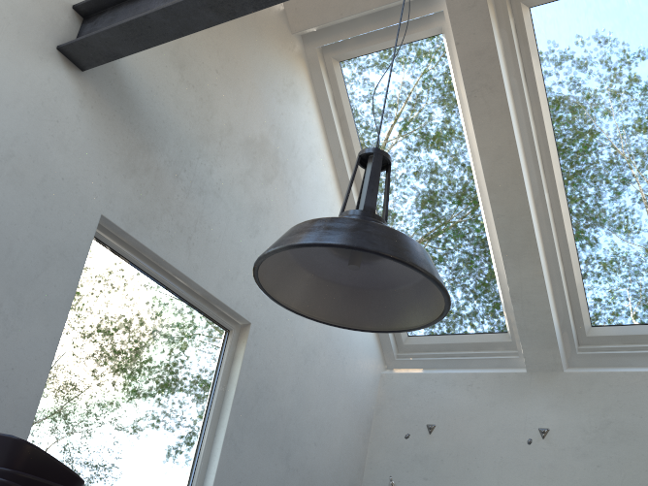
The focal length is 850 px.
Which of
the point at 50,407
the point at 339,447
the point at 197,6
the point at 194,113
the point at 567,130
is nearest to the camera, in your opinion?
the point at 197,6

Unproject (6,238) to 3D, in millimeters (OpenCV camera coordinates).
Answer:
(-1060, -18, 2747)

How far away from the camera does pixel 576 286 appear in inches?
166

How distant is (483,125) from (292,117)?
0.92 m

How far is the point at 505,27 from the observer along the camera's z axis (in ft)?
12.9

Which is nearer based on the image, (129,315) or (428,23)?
(129,315)

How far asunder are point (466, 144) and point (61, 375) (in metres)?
2.33

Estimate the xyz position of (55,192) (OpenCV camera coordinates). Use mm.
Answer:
(-951, -181, 2950)

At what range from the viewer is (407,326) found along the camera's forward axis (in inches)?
78.0

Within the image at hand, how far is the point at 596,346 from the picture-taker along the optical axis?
13.9 ft

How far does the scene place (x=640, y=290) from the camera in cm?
411

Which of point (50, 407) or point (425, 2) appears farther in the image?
point (425, 2)

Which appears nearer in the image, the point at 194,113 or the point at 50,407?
the point at 50,407

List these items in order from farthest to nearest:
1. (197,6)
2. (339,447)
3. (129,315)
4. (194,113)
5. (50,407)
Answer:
(339,447)
(194,113)
(129,315)
(50,407)
(197,6)

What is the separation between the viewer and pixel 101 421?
310 centimetres

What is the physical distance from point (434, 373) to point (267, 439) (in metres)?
1.16

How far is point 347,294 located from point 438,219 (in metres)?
2.54

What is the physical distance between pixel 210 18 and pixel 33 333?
1207 millimetres

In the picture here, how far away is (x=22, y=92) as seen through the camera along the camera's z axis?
2.88 m

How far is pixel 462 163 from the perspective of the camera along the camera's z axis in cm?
434

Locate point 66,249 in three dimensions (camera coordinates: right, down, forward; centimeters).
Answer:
(-92, 2, 296)

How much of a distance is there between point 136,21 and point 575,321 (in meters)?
2.59

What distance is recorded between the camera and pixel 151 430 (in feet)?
10.9
